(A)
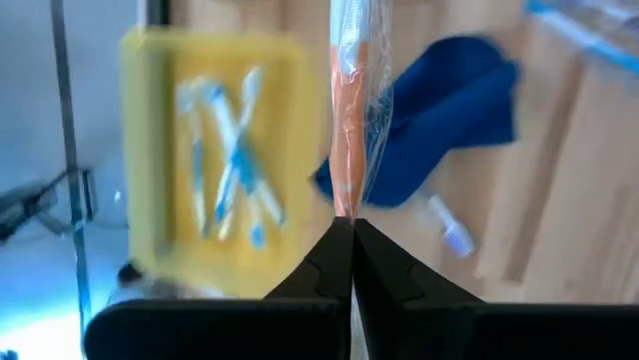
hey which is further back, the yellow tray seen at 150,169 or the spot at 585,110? The yellow tray seen at 150,169
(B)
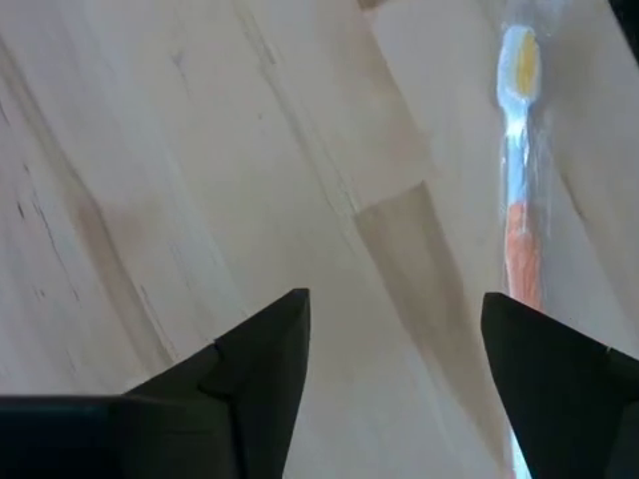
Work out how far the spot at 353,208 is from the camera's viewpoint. ~0.166 m
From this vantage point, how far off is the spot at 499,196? ~0.165 m
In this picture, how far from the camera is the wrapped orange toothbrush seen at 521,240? ~0.163 m
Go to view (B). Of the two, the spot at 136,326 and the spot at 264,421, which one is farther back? The spot at 136,326
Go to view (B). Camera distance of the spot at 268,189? ~0.166 m
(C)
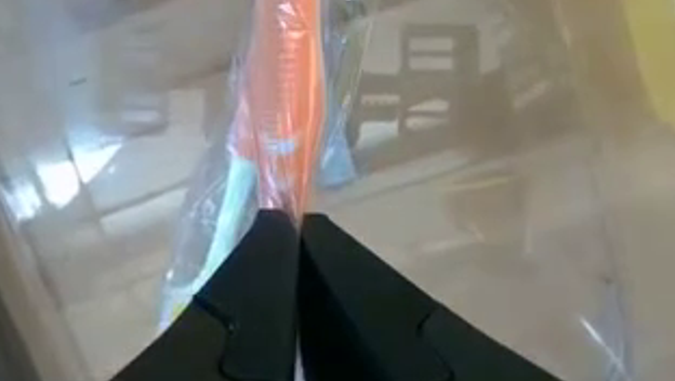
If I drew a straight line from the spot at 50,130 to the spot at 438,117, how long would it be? ~0.095 m
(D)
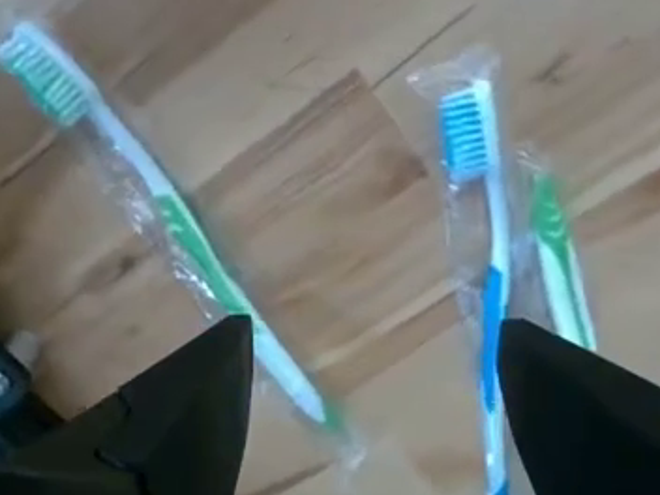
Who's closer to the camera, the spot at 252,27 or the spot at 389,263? The spot at 252,27
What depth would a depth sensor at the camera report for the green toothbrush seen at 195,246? ~0.213 m
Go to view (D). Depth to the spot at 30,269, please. ~0.217 m
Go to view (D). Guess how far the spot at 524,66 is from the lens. ~0.190 m
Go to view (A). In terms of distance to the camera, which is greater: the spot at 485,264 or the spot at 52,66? The spot at 52,66
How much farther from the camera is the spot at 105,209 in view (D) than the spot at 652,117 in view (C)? 0.027 m
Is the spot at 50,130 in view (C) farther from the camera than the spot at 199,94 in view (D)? No
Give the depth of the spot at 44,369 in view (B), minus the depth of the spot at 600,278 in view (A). -0.126 m
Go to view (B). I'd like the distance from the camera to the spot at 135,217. ~0.167 m
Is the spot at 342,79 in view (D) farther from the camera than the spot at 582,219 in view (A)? No
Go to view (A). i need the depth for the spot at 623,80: ~0.257 m
